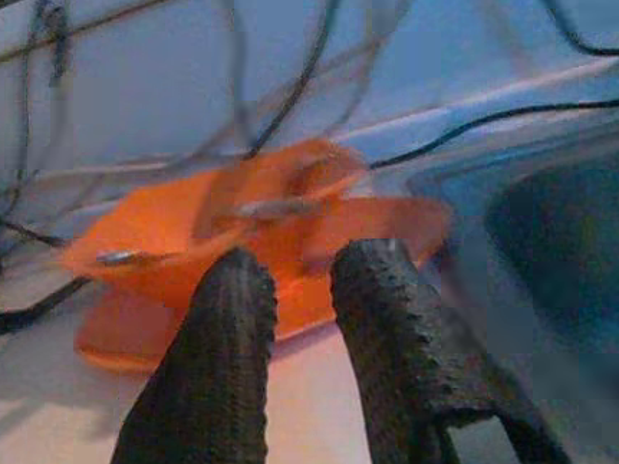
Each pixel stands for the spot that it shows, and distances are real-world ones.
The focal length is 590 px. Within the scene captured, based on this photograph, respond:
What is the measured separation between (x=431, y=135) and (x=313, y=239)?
20.1cm

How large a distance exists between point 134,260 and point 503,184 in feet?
0.87

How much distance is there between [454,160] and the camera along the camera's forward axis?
1.553ft

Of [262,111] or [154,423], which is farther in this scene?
[262,111]

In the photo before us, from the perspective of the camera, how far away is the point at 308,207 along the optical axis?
28.5cm

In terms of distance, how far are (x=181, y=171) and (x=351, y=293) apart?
18.19 inches

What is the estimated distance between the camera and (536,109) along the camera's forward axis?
502 millimetres

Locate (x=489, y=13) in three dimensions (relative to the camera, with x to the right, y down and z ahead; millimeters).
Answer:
(145, -177, 484)

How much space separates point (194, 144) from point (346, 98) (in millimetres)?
142

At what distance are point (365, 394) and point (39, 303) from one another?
39.5 centimetres

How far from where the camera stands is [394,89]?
512 millimetres

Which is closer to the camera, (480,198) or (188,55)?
(480,198)

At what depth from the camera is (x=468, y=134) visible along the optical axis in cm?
51.4

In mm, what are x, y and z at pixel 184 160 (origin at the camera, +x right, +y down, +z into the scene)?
(-115, -66, 530)

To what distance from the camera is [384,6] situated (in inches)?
18.56

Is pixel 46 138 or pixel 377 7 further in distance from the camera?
pixel 46 138

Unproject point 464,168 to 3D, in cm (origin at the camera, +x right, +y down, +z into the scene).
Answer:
(11.8, -4.8, 45.5)

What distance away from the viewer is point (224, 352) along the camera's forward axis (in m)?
0.07

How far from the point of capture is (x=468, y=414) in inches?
2.51

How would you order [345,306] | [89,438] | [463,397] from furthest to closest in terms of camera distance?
[89,438] → [345,306] → [463,397]

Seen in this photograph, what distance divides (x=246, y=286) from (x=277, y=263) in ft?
0.77

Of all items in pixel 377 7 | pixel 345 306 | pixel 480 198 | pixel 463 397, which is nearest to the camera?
pixel 463 397

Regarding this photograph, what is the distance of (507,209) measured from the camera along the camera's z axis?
408mm
